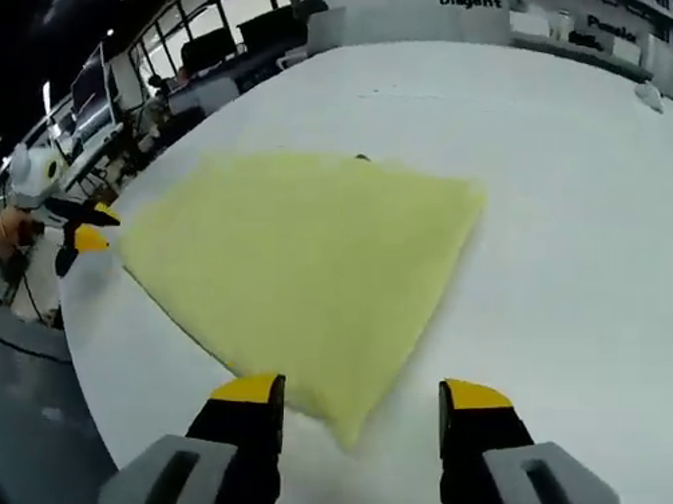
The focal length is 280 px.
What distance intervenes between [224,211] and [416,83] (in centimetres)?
38.8

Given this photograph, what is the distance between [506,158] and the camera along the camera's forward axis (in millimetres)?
231

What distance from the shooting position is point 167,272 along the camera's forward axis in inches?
9.92

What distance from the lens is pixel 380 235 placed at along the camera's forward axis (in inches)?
7.70

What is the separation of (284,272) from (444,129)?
0.803 feet

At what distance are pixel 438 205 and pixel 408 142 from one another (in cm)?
11.9

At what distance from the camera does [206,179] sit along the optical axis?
1.189 ft

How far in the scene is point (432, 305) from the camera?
15.4 cm

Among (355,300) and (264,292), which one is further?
(264,292)

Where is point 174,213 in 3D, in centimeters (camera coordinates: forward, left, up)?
(33.0, 21.6, 5.1)

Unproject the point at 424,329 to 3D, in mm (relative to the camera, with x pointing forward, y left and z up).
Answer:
(151, -50, -44)

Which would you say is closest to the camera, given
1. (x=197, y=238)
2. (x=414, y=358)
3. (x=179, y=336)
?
(x=414, y=358)

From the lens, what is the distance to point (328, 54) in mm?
873

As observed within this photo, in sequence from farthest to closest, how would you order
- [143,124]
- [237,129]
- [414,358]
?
[143,124] > [237,129] > [414,358]

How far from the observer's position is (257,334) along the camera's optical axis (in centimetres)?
17.7

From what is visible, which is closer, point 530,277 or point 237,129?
point 530,277

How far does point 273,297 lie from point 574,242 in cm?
22.5

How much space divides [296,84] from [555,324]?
69.9cm

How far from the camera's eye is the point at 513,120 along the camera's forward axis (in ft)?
0.905

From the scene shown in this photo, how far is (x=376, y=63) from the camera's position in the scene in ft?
1.922

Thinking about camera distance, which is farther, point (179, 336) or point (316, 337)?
point (179, 336)

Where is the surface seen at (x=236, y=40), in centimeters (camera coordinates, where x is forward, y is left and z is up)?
(297.3, 147.8, 296.5)

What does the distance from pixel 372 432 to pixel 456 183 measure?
0.644 feet
